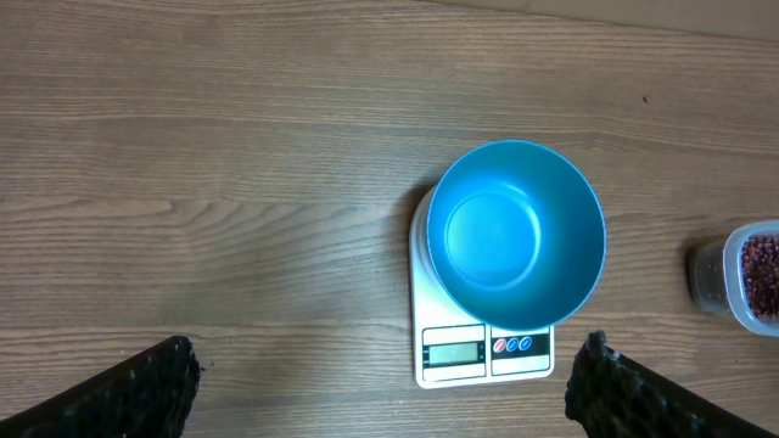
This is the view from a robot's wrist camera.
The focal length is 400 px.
Advance the TCP 50cm along its approach direction: would it remain short of the white scale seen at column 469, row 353? (Y/N) -> N
Distance, please: fingertips to the blue bowl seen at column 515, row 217. Give it in cm. -> Roughly 34.6cm.
how far is the white scale off the gripper centerline, left or right (cm)? -> Around 8.1cm right.
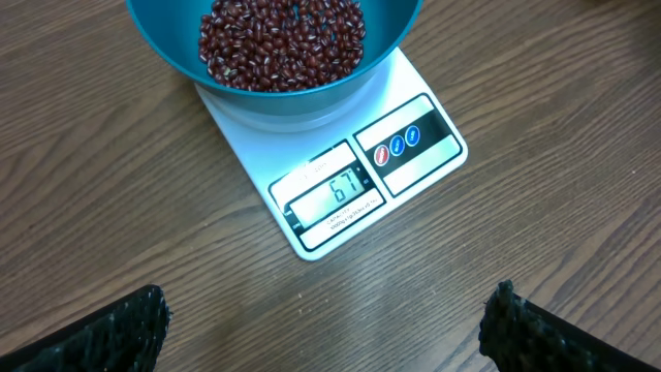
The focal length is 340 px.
Advance the TCP 40cm along its approach direction: would it remain short of the display seen at column 341, row 189? (Y/N) -> N
Distance, please: fingertips to the scale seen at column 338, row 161. Give it in cm. -> Roughly 15.7cm.
how far is the display seen at column 341, row 189 off the gripper centerline, left or right (cm)? -> Around 0.7cm right.
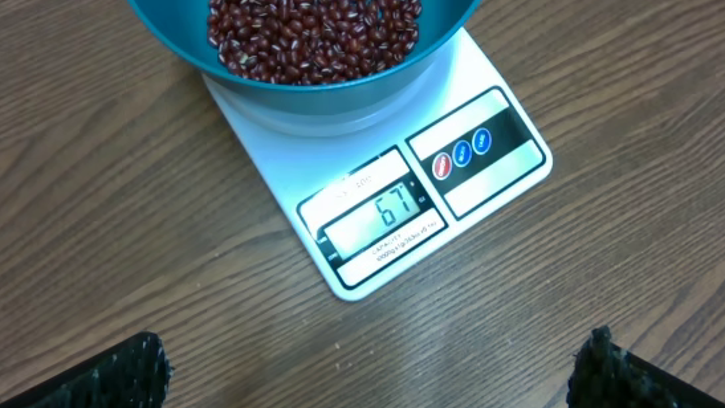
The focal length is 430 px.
Advance the TCP 30cm along its approach direction: would it remain short of the display seen at column 390, row 209? (Y/N) -> N
Distance, please: fingertips to the scale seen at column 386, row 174. Give it in cm. -> Roughly 15.7cm.
how far is the display seen at column 390, row 209 off the gripper centerline, left or right (cm)? -> Around 0.7cm right.
